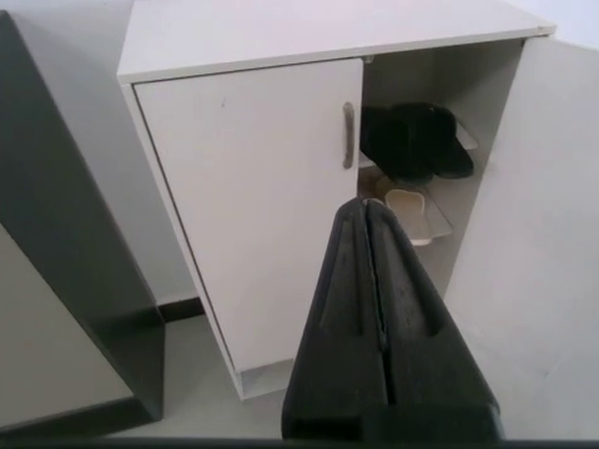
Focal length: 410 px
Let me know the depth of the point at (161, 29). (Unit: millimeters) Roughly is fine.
475 mm from the camera.
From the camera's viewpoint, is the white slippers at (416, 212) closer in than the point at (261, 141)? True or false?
false
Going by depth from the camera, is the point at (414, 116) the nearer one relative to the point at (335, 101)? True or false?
false
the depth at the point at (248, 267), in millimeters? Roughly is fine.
Somewhere near 594 mm.
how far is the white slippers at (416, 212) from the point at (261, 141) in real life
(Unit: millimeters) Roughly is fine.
Roughly 397 mm in a straight line.
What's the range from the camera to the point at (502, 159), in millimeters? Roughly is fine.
Somewhere near 562 mm.
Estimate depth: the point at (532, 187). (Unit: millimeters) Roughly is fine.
Approximately 549 mm.
